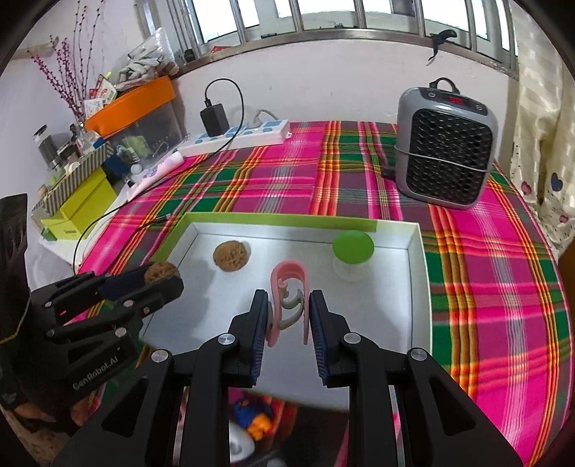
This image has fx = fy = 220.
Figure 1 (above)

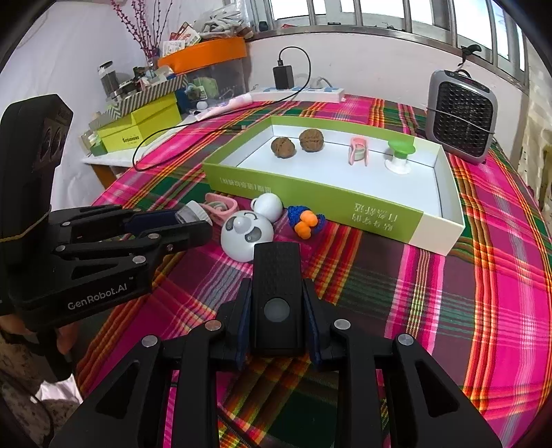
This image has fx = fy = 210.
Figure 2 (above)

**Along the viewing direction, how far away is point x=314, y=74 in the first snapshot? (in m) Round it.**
0.39 meters

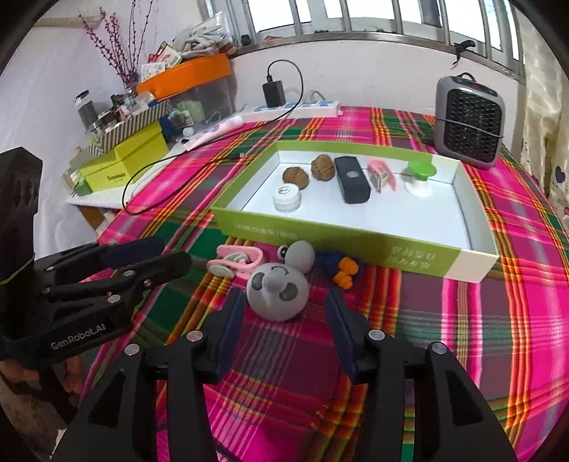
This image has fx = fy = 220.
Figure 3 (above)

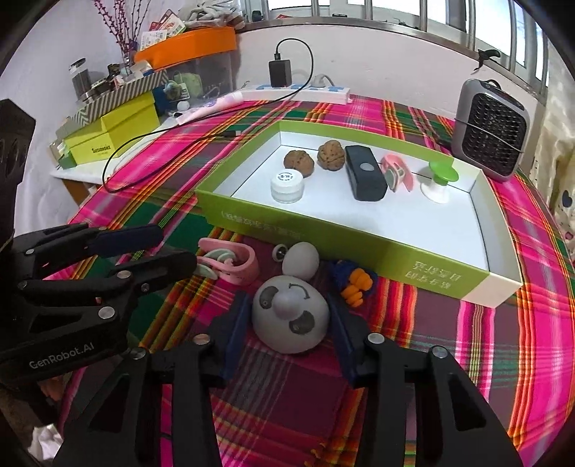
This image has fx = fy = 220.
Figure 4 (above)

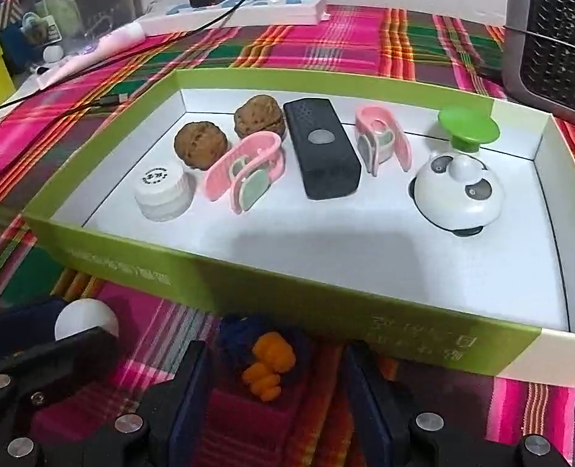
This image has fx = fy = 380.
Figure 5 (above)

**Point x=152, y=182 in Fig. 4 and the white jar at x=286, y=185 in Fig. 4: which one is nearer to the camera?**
The white jar at x=286, y=185 in Fig. 4

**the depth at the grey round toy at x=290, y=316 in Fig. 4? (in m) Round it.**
0.10 meters

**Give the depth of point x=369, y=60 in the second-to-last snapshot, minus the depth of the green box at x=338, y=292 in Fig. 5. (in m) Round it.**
0.28 meters

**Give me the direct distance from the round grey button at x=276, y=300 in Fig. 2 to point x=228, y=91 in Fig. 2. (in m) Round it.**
0.67 meters

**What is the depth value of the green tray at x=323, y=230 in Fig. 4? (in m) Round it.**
0.12 meters

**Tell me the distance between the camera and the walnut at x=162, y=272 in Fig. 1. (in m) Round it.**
0.14 meters

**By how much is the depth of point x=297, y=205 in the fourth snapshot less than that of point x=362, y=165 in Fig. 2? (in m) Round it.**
0.04 meters

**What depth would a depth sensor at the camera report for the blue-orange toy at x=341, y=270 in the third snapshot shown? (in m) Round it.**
0.15 meters

